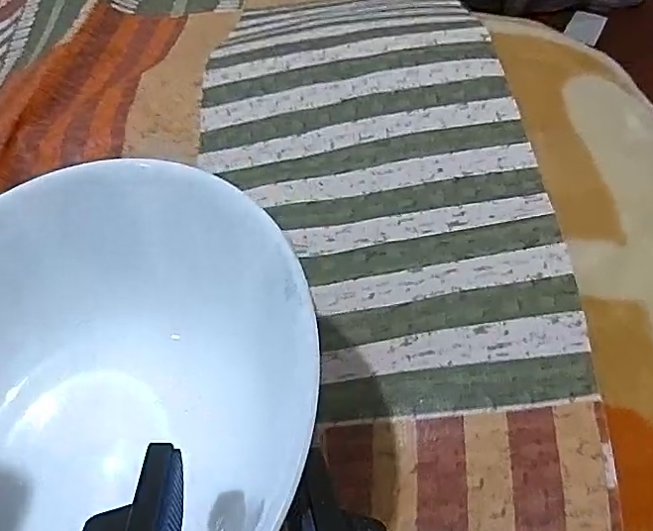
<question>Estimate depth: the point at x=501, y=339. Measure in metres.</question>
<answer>0.169 m</answer>
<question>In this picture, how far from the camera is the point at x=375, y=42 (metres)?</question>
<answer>0.262 m</answer>
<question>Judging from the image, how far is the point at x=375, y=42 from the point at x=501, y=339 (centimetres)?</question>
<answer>15.4 cm</answer>
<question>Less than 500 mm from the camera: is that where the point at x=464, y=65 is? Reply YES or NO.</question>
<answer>YES</answer>
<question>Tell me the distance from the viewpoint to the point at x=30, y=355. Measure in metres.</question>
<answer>0.163 m</answer>
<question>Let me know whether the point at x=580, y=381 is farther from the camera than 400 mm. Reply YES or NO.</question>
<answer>NO</answer>
